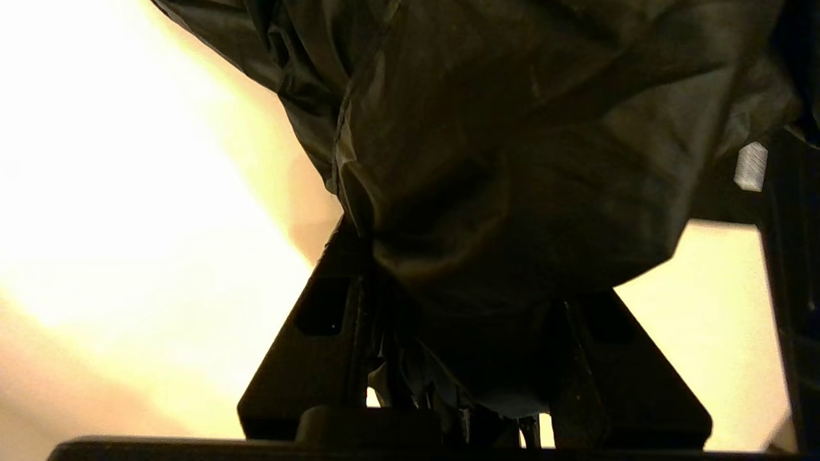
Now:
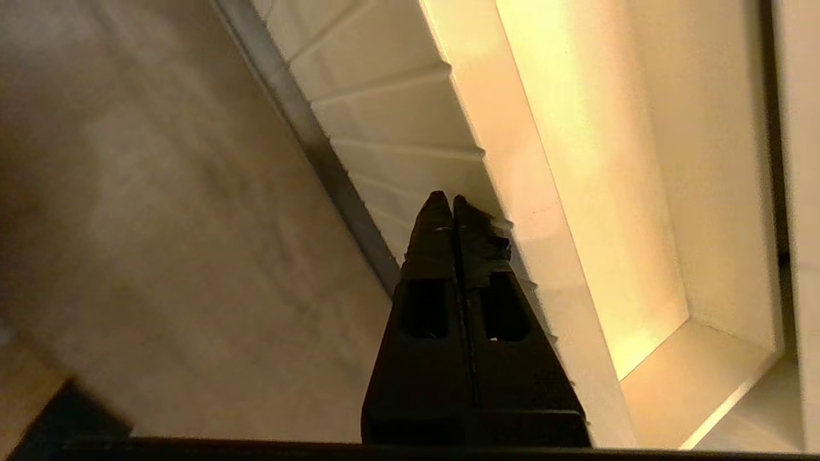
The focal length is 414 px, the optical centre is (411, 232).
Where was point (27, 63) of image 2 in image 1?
out of view
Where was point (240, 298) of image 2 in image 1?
hidden
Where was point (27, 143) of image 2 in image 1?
out of view
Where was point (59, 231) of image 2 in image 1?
out of view
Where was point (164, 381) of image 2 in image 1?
out of view
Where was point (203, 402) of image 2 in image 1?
out of view
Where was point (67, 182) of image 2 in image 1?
out of view
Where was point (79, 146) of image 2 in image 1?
out of view
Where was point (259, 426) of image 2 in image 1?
out of view
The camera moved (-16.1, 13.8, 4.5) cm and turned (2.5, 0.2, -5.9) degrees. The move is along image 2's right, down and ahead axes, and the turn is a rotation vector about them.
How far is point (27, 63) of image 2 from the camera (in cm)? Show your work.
Same point in image 1: out of view, so can't triangulate
Estimated depth ≈ 36.5 cm
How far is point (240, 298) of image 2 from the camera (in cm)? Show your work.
Same point in image 1: hidden, so can't triangulate
Estimated depth ≈ 48.3 cm
